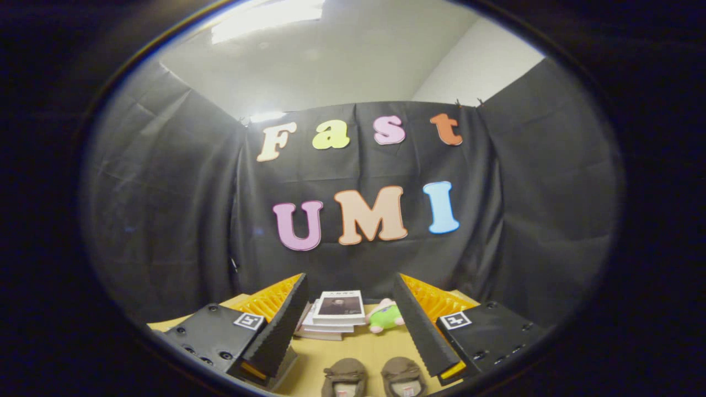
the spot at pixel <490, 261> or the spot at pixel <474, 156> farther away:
the spot at pixel <474, 156>
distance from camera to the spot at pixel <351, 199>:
39 in
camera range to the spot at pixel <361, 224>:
38 in
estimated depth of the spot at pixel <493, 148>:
36 in
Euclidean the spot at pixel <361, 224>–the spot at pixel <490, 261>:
31 in
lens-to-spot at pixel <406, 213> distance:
37 in
